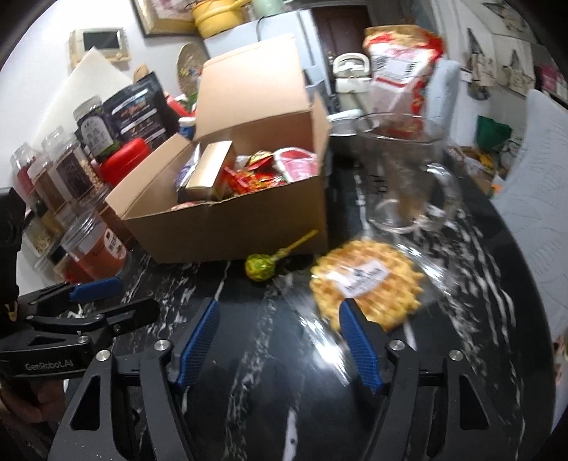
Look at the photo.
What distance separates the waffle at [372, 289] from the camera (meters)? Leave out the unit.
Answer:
0.147
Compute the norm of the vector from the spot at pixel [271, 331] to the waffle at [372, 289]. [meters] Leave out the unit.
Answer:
0.090
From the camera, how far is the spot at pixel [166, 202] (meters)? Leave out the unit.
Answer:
0.302
